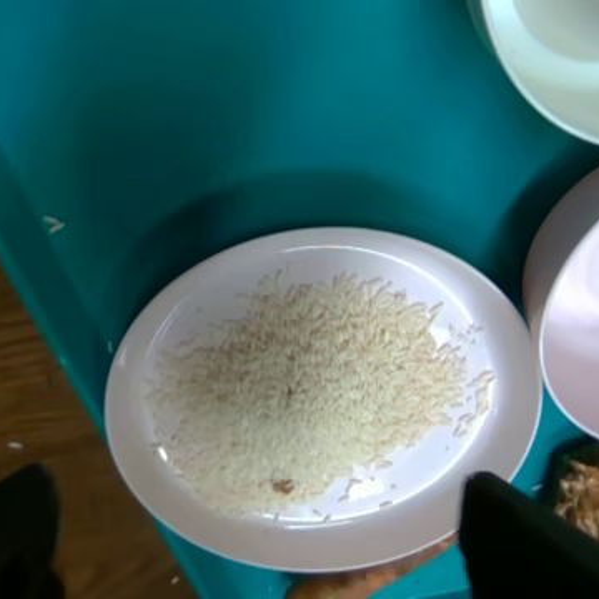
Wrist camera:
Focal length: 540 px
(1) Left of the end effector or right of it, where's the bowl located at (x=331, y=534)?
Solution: Right.
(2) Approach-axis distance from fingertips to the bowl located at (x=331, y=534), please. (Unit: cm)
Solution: 12.9 cm.
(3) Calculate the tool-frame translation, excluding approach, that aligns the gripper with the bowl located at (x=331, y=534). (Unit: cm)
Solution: 3.8 cm to the right and 16.3 cm down.
